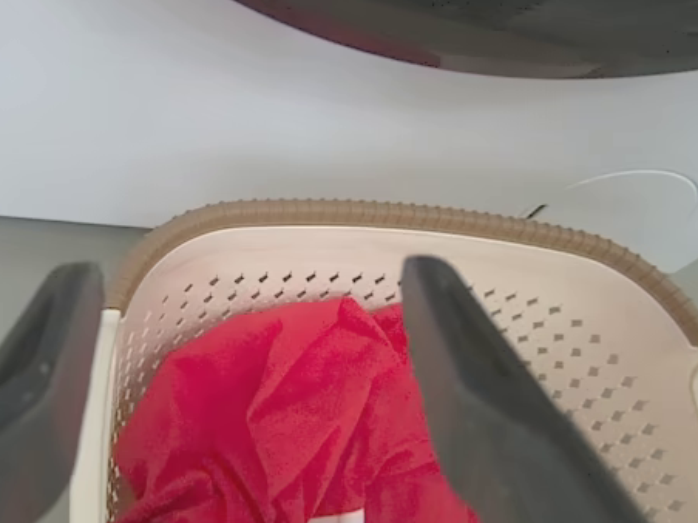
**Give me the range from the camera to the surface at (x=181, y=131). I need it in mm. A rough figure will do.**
Somewhere near 371 mm.

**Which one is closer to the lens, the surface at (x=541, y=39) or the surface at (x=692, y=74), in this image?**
The surface at (x=541, y=39) is in front.

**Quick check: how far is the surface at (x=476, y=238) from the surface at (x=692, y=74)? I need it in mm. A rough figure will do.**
The distance is about 128 mm.

